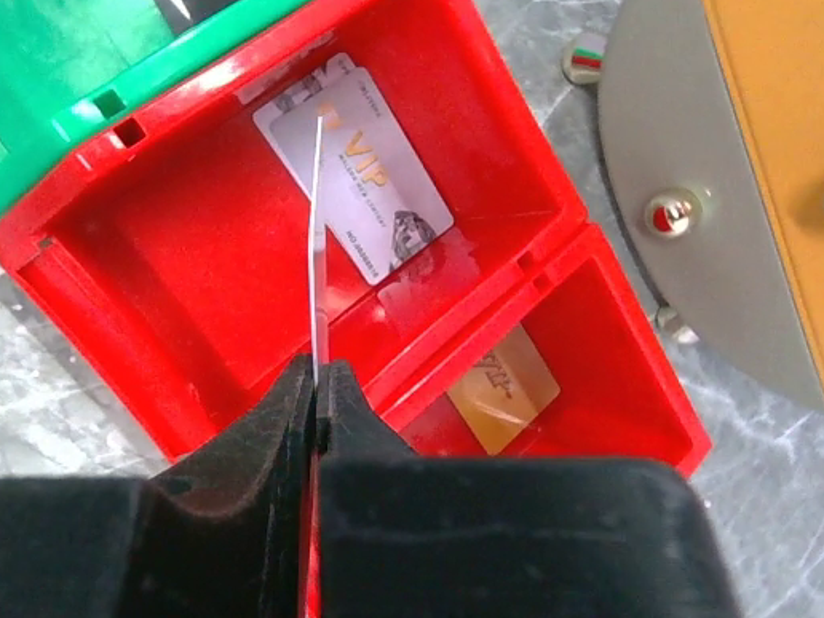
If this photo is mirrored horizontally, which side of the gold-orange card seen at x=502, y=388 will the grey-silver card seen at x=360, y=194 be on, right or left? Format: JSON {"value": "right"}
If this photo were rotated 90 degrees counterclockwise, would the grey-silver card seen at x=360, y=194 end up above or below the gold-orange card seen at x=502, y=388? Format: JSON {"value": "below"}
